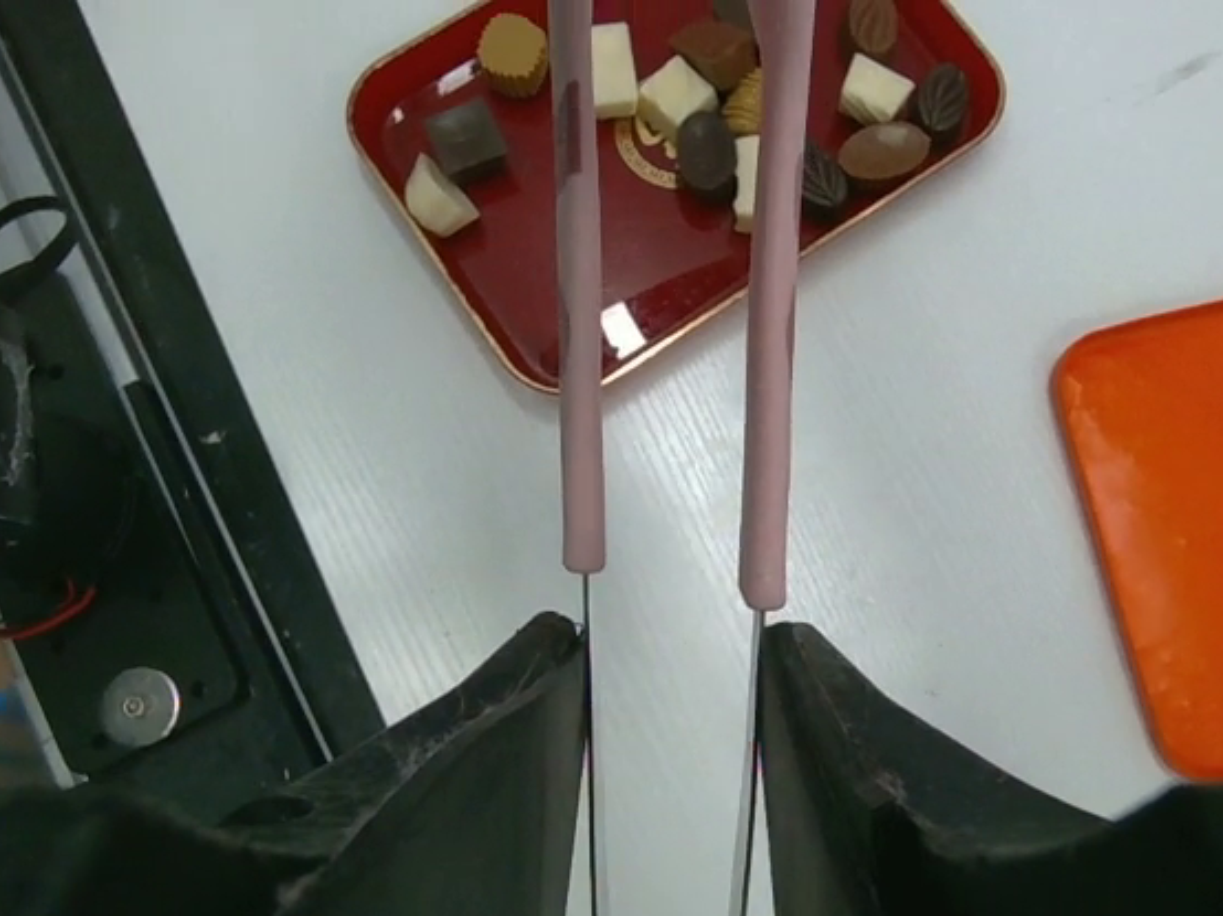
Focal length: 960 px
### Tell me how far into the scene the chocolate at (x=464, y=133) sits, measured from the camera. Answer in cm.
38.1 centimetres

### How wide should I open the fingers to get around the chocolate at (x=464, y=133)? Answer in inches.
1.1 inches

